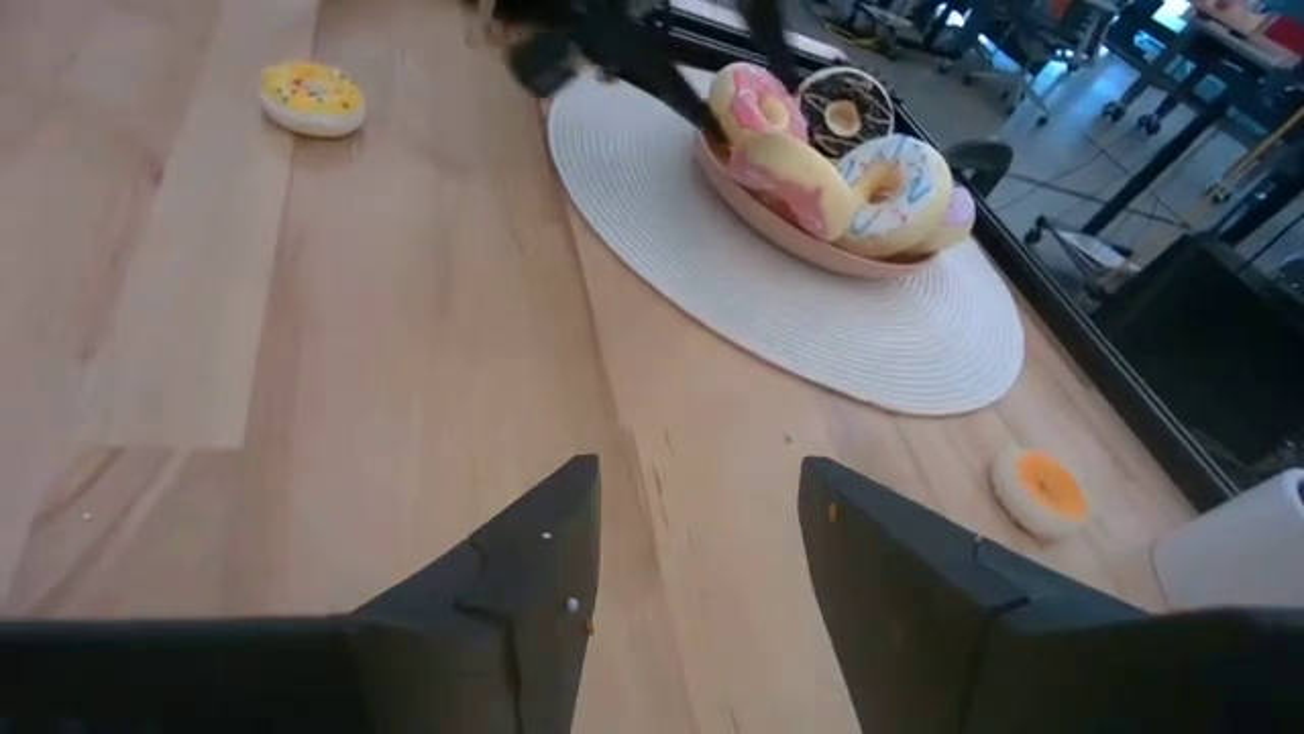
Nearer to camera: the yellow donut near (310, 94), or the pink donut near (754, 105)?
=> yellow donut
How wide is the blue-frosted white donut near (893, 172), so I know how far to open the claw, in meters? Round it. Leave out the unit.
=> 0.05
